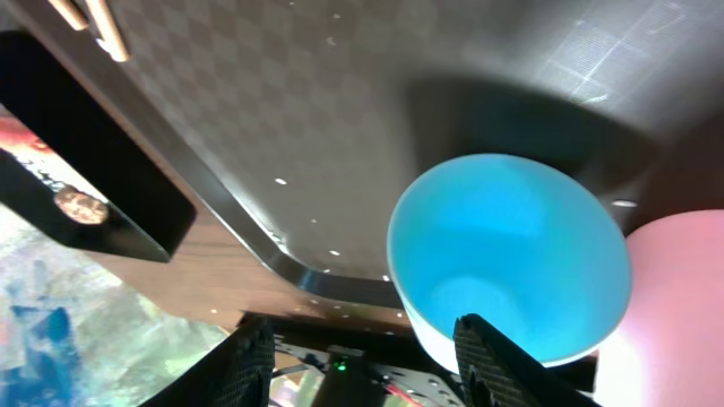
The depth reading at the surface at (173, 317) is 74.6cm.
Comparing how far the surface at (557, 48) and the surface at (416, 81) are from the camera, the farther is the surface at (416, 81).
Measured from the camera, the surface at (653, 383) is 10.0cm away.
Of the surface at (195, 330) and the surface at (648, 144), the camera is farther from the surface at (195, 330).
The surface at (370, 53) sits 13.4cm from the camera.
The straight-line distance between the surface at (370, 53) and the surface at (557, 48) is 6.1cm.
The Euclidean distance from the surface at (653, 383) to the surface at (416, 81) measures 11.7cm.
